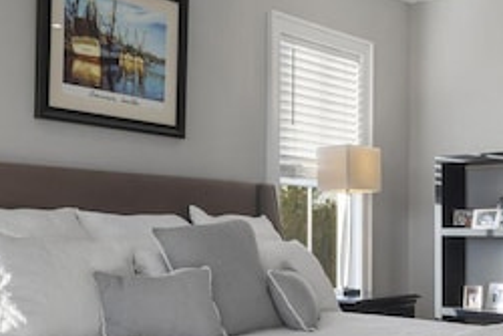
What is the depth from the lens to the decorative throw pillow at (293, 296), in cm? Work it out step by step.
Opposite edges: (282, 269), (306, 331)
True size across the view ~ 26.7 cm
Size in the image = sqrt((306 - 282)**2 + (331 - 269)**2) = 66 px
Focal length ~ 780 px
Depth = focal length * true size / size in the image = 780 * 26.7 / 66 = 315.5 cm
